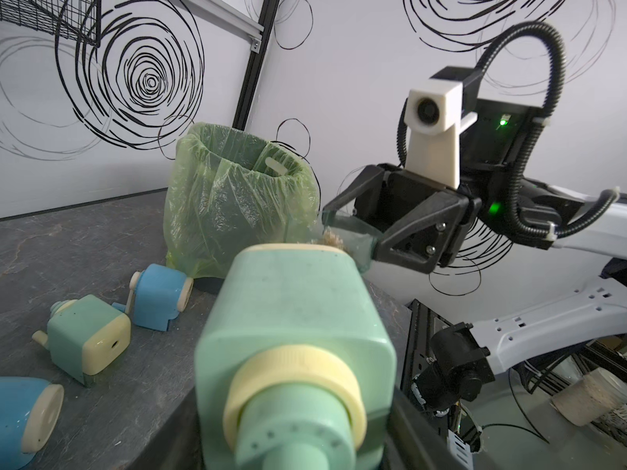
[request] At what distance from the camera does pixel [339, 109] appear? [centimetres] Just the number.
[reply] 73.3
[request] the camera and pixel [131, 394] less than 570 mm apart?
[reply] Yes
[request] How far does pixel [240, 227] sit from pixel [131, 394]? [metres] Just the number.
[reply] 0.236
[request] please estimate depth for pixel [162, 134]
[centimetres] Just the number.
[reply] 63.9
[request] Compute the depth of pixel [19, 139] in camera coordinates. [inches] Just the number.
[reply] 15.8
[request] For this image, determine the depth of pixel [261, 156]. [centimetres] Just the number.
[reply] 51.8
